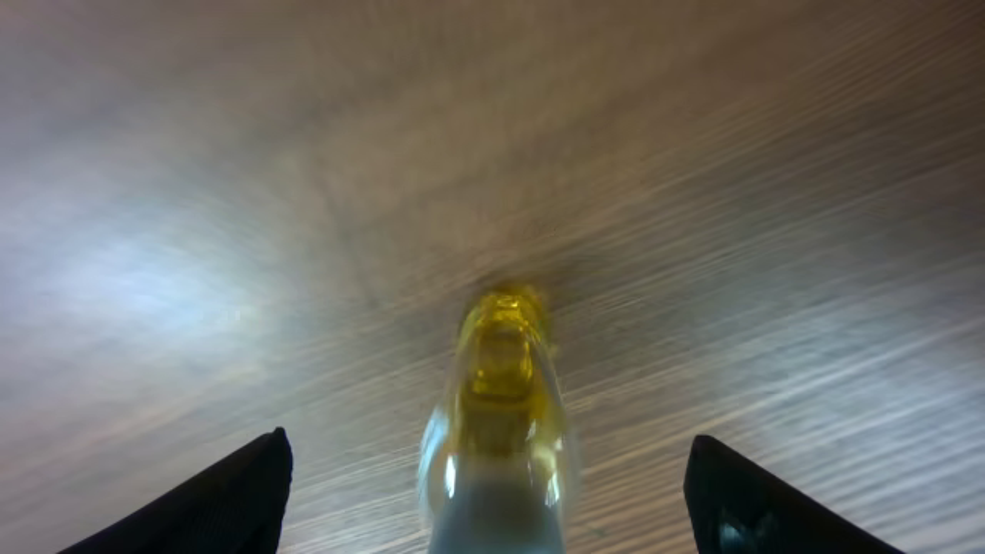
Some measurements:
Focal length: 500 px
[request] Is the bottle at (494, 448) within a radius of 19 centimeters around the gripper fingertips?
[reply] yes
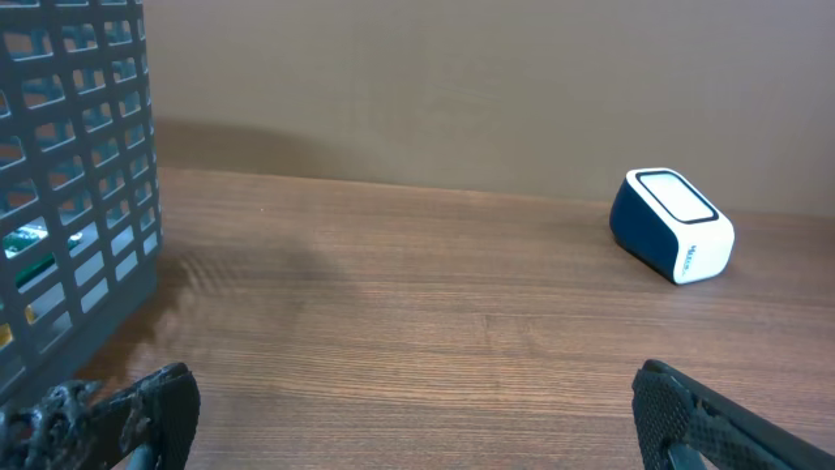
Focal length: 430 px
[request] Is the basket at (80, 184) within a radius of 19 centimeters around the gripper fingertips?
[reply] no
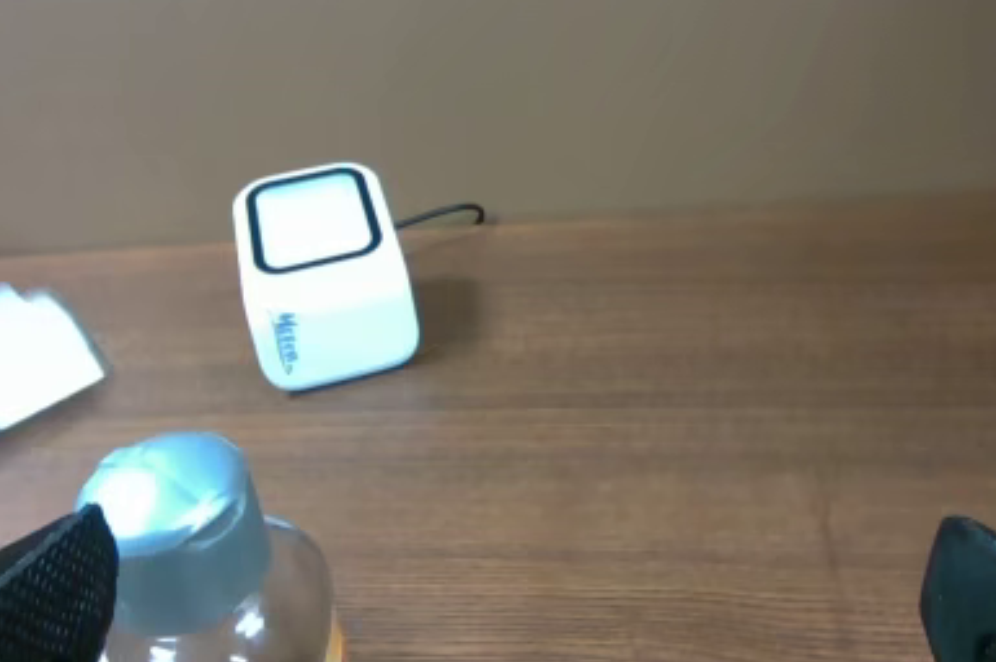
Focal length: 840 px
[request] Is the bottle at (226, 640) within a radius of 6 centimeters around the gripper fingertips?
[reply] no
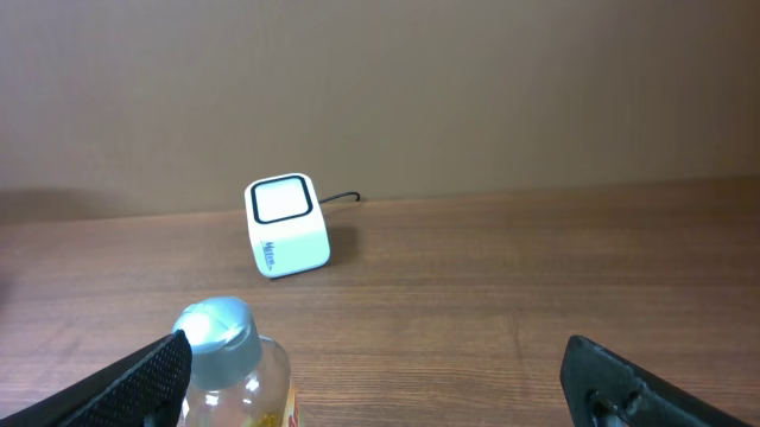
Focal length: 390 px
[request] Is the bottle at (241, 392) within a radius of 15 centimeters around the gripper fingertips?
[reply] yes
